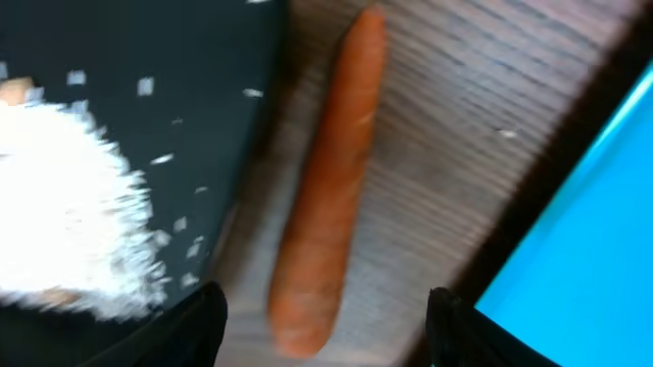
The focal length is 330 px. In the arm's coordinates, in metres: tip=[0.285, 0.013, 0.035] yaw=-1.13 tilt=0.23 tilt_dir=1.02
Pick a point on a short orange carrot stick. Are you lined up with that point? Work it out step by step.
Short orange carrot stick: at (327, 194)
Spot straight below the gripper: (336, 250)
Offset right in the image ~ -0.004 m
Offset up in the image ~ 0.023 m
Image right, in the arm's axes = (cos(yaw), sin(yaw)) = (cos(-1.13), sin(-1.13)) = (0.427, -0.904)
Image up, in the arm's axes = (-sin(yaw), cos(yaw)) = (0.904, 0.427)
Move = offset right * image right + offset up * image up = -0.004 * (0.427, -0.904) + 0.023 * (0.904, 0.427) = (0.019, 0.013) m
Target = tip + move = (0.285, 0.013) + (0.019, 0.013) = (0.304, 0.026) m
Distance to move = sqrt(0.019**2 + 0.013**2) = 0.023 m
Lined up (within 0.02 m)? 0.023 >= 0.02, so no
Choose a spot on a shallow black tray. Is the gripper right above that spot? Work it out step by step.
Shallow black tray: at (204, 83)
Spot straight below the gripper: (336, 250)
Offset right in the image ~ -0.052 m
Offset up in the image ~ 0.062 m
Image right, in the arm's axes = (cos(yaw), sin(yaw)) = (cos(-1.13), sin(-1.13)) = (0.427, -0.904)
Image up, in the arm's axes = (-sin(yaw), cos(yaw)) = (0.904, 0.427)
Move = offset right * image right + offset up * image up = -0.052 * (0.427, -0.904) + 0.062 * (0.904, 0.427) = (0.034, 0.073) m
Target = tip + move = (0.285, 0.013) + (0.034, 0.073) = (0.319, 0.086) m
Distance to move = sqrt(0.034**2 + 0.073**2) = 0.081 m
Lined up (within 0.02 m)? 0.081 >= 0.02, so no
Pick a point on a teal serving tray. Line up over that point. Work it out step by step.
Teal serving tray: at (582, 234)
Spot straight below the gripper: (336, 250)
Offset right in the image ~ 0.090 m
Offset up in the image ~ 0.008 m
Image right, in the arm's axes = (cos(yaw), sin(yaw)) = (cos(-1.13), sin(-1.13)) = (0.427, -0.904)
Image up, in the arm's axes = (-sin(yaw), cos(yaw)) = (0.904, 0.427)
Move = offset right * image right + offset up * image up = 0.090 * (0.427, -0.904) + 0.008 * (0.904, 0.427) = (0.046, -0.078) m
Target = tip + move = (0.285, 0.013) + (0.046, -0.078) = (0.331, -0.065) m
Distance to move = sqrt(0.046**2 + (-0.078)**2) = 0.091 m
Lined up before moving (within 0.02 m)? 0.091 >= 0.02, so no
